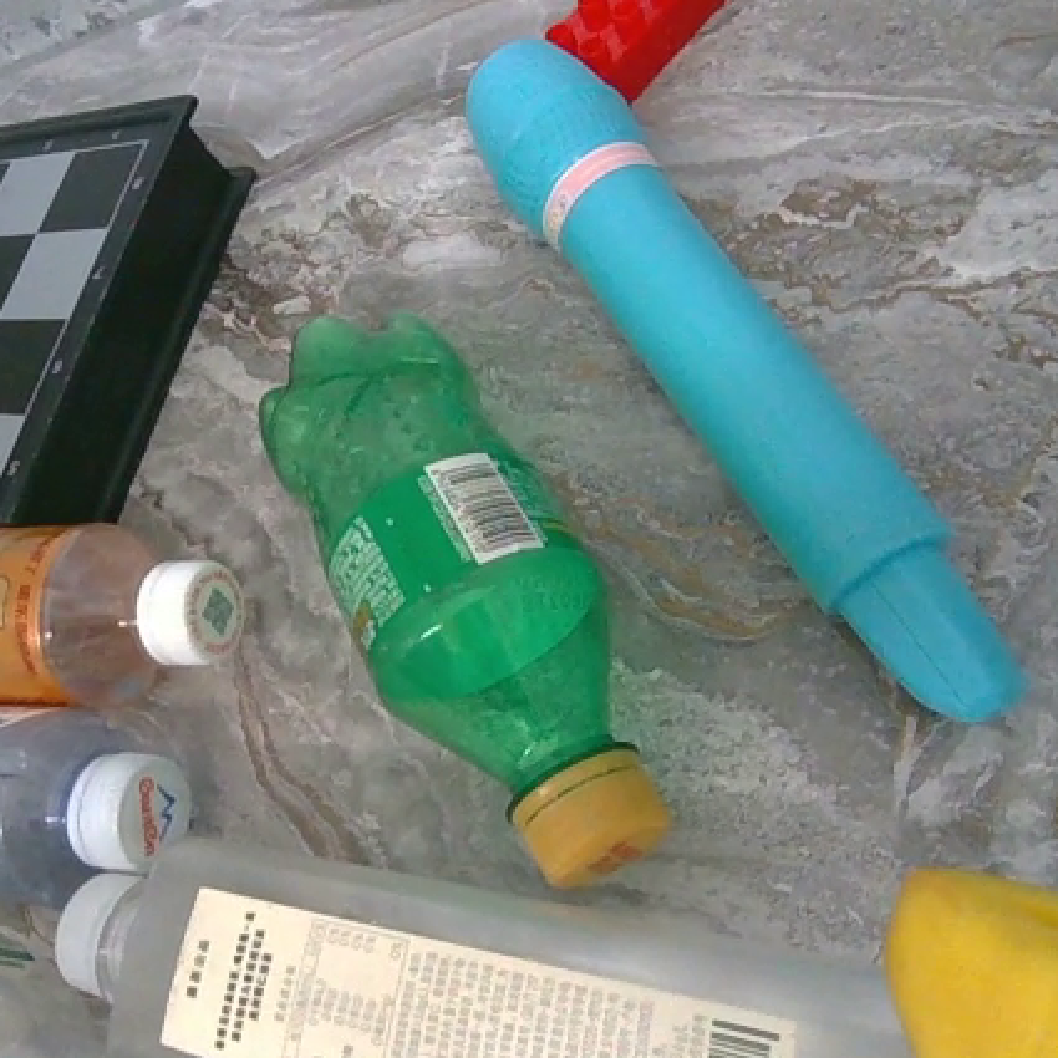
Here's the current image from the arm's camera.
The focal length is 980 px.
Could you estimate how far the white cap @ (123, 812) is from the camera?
About 25.4 cm
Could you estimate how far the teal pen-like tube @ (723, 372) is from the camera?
About 23.5 cm
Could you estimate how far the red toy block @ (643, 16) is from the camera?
About 30.9 cm
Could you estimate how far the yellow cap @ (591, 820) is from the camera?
About 19.7 cm
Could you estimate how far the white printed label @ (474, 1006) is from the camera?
About 18.0 cm
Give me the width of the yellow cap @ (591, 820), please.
About 2.9 cm
